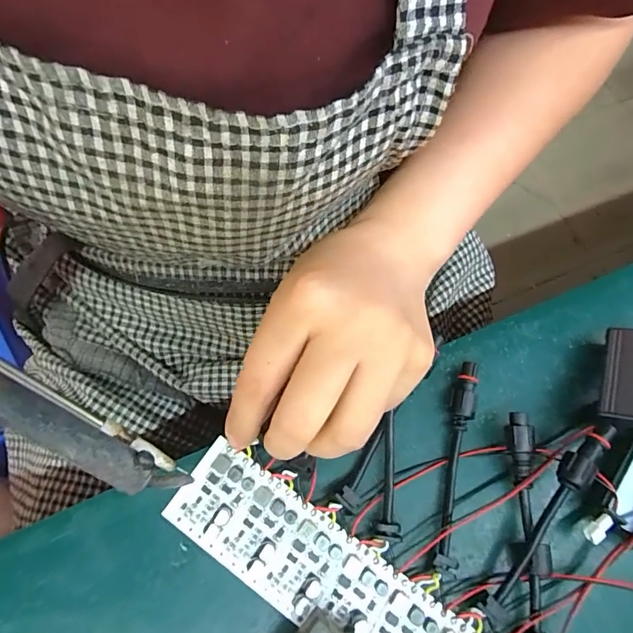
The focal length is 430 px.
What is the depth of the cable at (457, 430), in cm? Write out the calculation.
Opposite edges: (467, 361), (444, 578)
Physical size ≈ 10.2 cm
Size in the image = √((467 − 444)² + (578 − 361)²) = 218 px
Depth = focal length × physical size ÷ size in the image = 430 × 10.2 ÷ 218 = 20.1 cm
